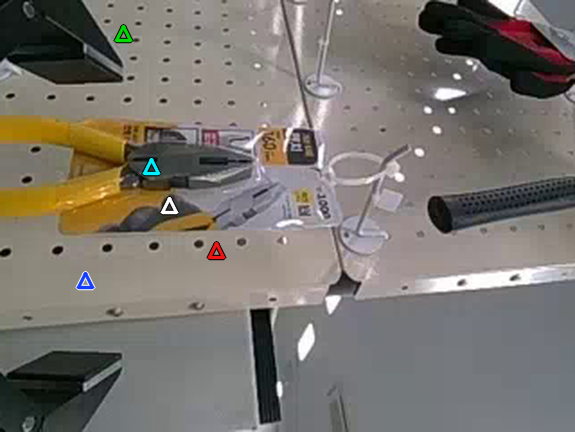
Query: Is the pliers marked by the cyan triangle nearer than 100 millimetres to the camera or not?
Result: No
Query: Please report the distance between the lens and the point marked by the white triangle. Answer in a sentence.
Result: Looking through the camera, the point marked by the white triangle is about 192 millimetres away.
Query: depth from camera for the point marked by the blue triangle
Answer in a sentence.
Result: The camera sees the point marked by the blue triangle at a depth of 246 millimetres.
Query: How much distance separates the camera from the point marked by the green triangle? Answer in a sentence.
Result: The point marked by the green triangle lies at roughly 390 millimetres from the camera.
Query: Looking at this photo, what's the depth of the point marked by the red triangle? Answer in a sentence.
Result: The range from the camera to the point marked by the red triangle is 270 millimetres.
